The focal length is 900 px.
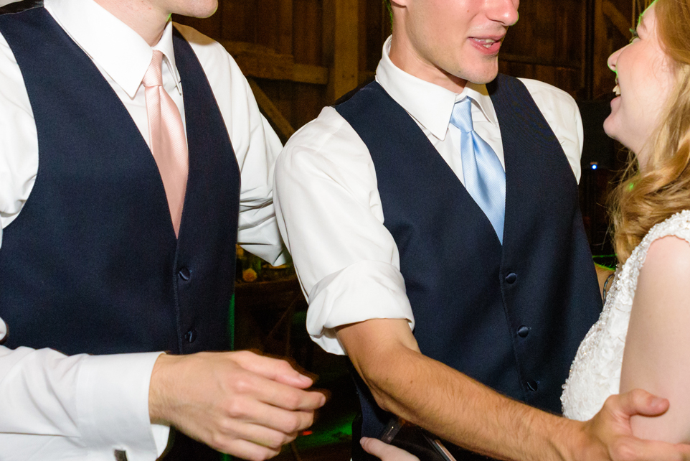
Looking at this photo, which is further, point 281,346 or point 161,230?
point 281,346

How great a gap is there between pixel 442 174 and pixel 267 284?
3404 millimetres

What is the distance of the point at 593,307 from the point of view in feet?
5.01

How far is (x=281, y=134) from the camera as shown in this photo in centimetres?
702

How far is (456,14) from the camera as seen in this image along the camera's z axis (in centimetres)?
148

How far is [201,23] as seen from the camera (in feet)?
22.3

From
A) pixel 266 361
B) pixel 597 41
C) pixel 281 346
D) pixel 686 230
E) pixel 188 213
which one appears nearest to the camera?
pixel 266 361

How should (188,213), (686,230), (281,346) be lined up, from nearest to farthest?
(686,230) < (188,213) < (281,346)

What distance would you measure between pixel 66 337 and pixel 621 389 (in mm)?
709

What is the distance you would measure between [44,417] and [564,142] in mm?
1027

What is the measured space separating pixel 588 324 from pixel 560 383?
124 mm

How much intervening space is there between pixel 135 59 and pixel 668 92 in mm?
766

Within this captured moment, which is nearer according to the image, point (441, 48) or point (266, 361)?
point (266, 361)

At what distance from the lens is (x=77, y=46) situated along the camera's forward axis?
128 cm

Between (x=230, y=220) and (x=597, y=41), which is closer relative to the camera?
(x=230, y=220)

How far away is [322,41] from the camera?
24.3 feet

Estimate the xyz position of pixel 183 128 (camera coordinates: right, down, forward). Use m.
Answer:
(-0.24, -0.15, 1.38)

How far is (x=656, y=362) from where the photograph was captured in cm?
106

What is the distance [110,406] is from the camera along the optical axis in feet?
3.25

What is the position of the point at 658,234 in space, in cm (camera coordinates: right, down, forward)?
(41, 1, 113)

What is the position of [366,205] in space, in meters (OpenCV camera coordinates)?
(0.03, -0.04, 1.37)

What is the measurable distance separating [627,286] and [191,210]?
2.05ft

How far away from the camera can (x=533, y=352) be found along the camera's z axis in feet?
4.66
